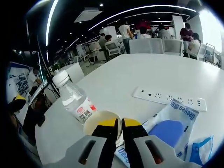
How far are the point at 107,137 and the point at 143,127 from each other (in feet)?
0.408

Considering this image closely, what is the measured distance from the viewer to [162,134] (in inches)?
4.65

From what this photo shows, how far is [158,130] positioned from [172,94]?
151mm

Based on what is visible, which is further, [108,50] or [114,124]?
[108,50]

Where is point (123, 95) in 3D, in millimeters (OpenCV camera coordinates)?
(20, 39, 286)

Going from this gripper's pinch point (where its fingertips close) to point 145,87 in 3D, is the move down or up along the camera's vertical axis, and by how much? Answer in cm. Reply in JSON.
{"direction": "up", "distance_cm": 5.0}

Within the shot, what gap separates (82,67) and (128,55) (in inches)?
170.87

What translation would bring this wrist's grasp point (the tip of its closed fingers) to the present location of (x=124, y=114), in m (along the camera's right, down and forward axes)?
(0.008, 0.033, 0.089)

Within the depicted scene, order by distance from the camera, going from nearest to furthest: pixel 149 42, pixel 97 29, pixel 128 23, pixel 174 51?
1. pixel 149 42
2. pixel 174 51
3. pixel 128 23
4. pixel 97 29

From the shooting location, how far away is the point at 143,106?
219 millimetres

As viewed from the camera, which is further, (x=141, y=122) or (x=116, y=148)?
(x=141, y=122)

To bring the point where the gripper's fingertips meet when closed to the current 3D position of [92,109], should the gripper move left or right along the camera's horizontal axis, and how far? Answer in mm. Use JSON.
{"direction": "left", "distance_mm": 65}

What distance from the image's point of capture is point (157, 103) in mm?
212

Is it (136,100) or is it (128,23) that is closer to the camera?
(136,100)

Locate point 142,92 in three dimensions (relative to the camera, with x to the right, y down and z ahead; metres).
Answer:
(0.095, 0.026, 0.271)

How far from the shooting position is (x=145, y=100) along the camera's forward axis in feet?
0.782

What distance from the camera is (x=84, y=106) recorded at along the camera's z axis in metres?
0.130

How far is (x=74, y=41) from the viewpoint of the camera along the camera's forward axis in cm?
433.8

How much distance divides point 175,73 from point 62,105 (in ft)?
2.151

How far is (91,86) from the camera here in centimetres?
41.8

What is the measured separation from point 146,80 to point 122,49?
2788 millimetres

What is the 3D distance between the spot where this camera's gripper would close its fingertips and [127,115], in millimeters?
92

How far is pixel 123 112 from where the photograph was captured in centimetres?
22.2

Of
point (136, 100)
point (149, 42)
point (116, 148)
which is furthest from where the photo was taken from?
point (149, 42)

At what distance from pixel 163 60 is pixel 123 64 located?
0.323 metres

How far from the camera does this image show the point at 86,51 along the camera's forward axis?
4.988m

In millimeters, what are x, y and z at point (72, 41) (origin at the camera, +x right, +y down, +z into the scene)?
(-3579, -3524, 4272)
